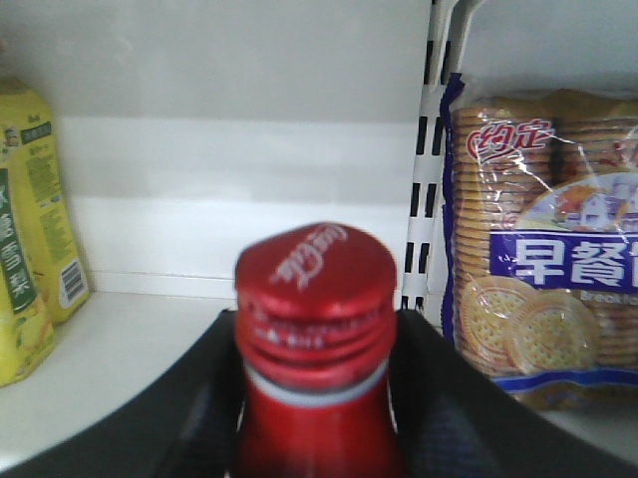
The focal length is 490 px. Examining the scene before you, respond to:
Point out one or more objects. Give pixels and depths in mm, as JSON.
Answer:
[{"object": "biscuit pack", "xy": [538, 258], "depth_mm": 273}]

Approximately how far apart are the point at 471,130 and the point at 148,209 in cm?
25.0

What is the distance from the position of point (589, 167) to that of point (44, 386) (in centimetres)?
35.1

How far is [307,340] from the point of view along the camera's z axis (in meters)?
0.077

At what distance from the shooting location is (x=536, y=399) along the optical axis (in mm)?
288

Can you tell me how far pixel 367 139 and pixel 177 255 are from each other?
18.2cm

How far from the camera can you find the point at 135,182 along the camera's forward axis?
14.98 inches

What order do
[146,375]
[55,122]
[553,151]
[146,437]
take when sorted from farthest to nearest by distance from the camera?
[55,122] > [146,375] > [553,151] > [146,437]

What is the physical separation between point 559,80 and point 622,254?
0.390ft

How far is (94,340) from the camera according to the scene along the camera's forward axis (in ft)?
1.196

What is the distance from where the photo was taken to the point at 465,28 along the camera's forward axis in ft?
0.897

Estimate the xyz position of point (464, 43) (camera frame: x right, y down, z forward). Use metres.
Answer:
(0.081, -0.101, 0.278)

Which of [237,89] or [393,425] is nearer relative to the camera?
[393,425]

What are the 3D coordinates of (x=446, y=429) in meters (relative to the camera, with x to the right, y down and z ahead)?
(0.020, 0.033, 0.079)

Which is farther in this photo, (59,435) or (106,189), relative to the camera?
(106,189)

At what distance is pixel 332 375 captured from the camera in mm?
80

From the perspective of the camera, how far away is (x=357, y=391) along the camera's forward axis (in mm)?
84

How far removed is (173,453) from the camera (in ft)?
0.208
